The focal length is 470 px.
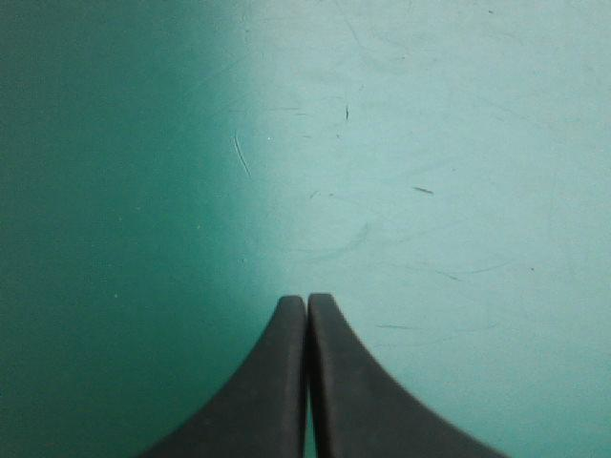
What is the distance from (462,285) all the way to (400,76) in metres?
0.099

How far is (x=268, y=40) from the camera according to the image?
8.68 inches

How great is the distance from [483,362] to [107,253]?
160 mm

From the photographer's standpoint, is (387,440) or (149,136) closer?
(387,440)

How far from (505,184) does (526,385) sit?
85 millimetres

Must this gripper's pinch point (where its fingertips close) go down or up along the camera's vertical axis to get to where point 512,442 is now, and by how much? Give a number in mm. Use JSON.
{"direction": "down", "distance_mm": 62}

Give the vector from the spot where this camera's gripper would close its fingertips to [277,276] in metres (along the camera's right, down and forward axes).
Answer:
(-0.012, -0.002, 0.076)

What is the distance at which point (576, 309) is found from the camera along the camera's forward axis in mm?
202

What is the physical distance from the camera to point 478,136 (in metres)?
0.217

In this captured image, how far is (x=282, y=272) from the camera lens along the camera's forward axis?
0.645ft

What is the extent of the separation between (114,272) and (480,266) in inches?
6.02

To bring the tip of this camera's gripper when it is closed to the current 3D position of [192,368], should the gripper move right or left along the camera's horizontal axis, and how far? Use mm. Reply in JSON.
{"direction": "left", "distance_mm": 44}

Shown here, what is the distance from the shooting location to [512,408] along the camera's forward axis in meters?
0.191

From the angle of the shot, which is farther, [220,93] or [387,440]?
[220,93]

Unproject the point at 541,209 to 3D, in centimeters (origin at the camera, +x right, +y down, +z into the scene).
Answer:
(10.6, 0.2, 21.1)

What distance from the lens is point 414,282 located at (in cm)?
20.0

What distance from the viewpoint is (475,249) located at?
0.672 feet

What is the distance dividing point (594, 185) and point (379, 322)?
117 millimetres

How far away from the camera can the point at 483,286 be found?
7.92 inches

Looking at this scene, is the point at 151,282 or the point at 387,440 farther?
the point at 151,282

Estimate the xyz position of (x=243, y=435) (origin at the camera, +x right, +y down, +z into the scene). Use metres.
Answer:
(-0.008, 0.030, 0.063)

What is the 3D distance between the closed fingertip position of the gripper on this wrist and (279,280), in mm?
77

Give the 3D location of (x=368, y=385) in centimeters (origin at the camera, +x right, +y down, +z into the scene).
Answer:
(1.1, 2.9, 7.6)

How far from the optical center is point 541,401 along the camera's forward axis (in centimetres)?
19.2

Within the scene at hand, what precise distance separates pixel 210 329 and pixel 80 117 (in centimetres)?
10.7
